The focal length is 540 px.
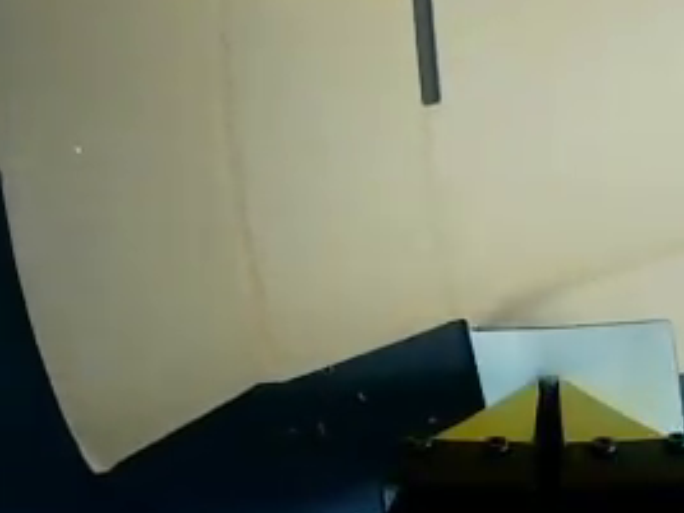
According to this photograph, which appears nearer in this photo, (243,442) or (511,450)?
(511,450)

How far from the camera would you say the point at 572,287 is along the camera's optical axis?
122 millimetres

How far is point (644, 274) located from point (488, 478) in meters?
0.088

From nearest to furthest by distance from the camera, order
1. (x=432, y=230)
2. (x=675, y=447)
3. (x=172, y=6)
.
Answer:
(x=675, y=447)
(x=172, y=6)
(x=432, y=230)

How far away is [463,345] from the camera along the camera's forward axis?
11.7 centimetres

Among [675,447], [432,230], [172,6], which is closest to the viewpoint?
[675,447]

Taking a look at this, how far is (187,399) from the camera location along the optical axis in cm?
10.2

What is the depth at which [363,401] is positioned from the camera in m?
0.112

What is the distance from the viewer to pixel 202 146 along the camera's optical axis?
9.5 cm

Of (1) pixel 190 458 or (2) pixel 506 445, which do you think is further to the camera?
(1) pixel 190 458

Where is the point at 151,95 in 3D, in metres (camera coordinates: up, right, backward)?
(0.027, -0.036, -0.091)

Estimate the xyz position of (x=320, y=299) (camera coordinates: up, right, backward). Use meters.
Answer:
(-0.008, -0.004, -0.106)

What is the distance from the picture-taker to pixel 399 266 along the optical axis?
4.29 inches

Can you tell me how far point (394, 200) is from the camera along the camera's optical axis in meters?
0.107

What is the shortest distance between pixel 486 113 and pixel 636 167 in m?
0.048

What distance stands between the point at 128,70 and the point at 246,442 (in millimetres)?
73

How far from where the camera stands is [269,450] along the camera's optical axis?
108 millimetres

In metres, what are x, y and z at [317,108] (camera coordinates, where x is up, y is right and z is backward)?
(0.027, -0.006, -0.100)

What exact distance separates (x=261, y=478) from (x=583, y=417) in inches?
2.65

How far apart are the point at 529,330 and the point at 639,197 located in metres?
0.050

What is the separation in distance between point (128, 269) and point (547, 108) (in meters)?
0.096

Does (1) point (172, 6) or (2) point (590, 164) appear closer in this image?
(1) point (172, 6)

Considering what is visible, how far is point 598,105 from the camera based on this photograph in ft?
0.383
